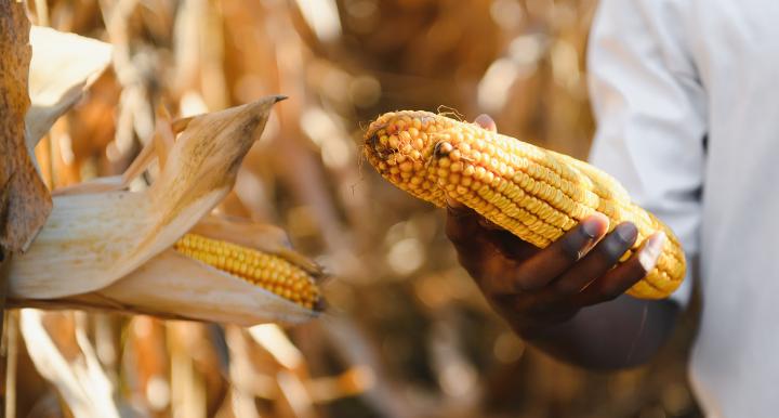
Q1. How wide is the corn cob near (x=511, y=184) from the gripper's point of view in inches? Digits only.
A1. 1.7

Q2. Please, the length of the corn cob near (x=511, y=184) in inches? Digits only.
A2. 7.0

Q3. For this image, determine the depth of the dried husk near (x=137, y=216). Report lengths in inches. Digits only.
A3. 29.8

